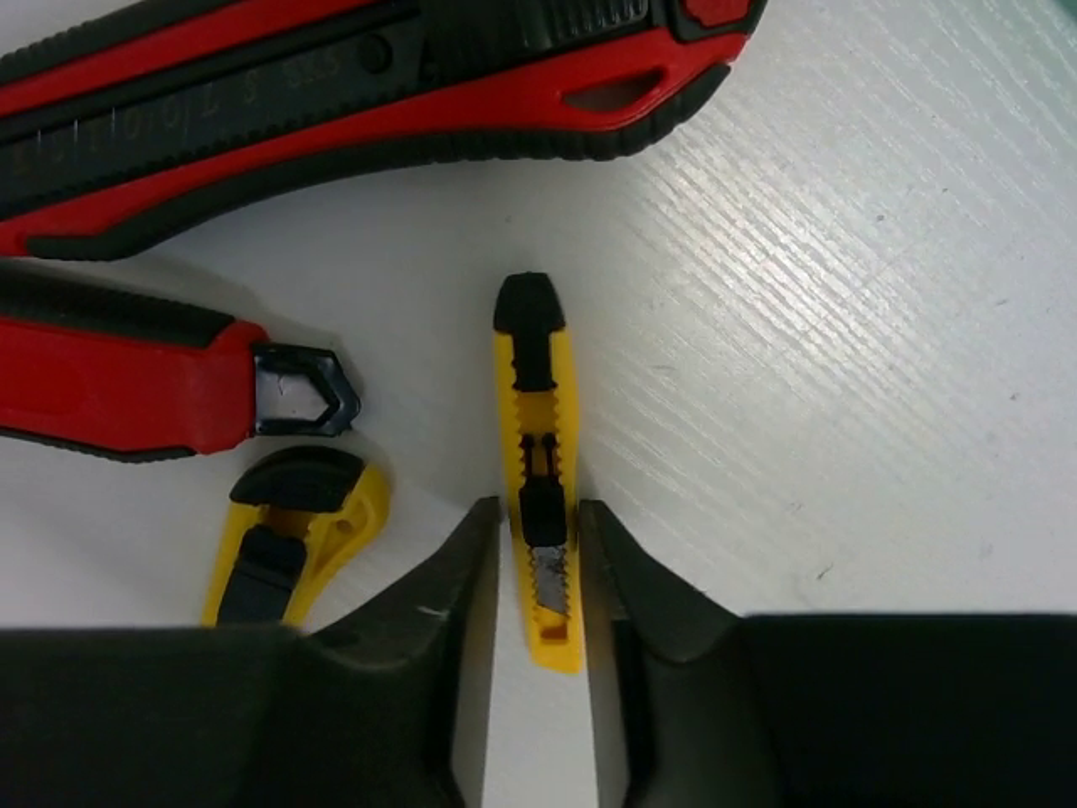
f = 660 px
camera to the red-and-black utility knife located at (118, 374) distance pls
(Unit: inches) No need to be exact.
About 5in.
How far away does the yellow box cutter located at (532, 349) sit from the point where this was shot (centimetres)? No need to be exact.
About 13cm.
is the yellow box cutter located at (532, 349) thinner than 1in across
Yes.
